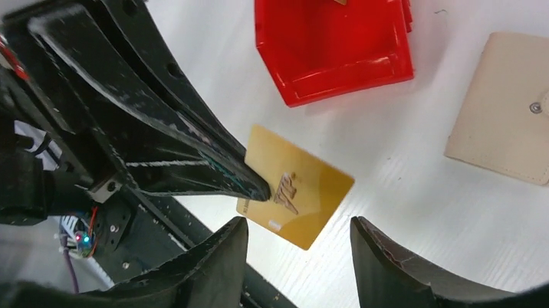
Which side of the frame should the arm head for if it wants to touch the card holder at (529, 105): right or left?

Right.

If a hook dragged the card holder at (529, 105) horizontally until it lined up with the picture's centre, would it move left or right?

Left.

